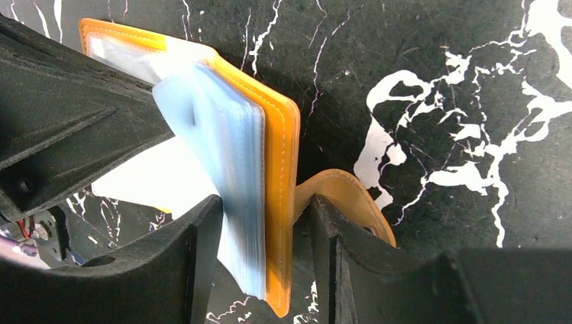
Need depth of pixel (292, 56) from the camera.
5.2 inches
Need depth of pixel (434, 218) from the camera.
5.1 inches
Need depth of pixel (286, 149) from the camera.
4.8 inches
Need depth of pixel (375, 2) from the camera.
4.3 inches
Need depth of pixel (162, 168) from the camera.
7.0 inches
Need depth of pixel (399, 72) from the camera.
4.5 inches
